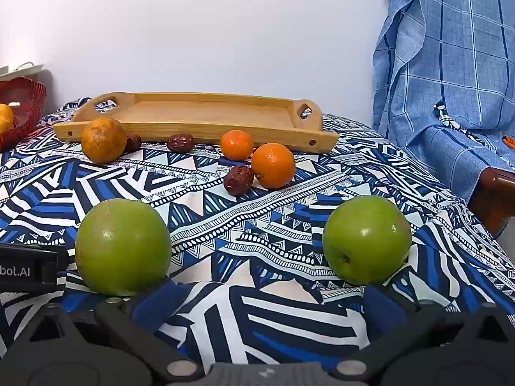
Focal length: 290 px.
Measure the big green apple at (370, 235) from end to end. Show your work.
Actual size ≈ 5.6 cm
Edge pixels: (331, 268), (400, 211)
Size in pixels = √((400 - 331)² + (268 - 211)²) = 89 px
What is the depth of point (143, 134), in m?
0.32
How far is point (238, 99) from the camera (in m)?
0.53
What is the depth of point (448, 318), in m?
0.07
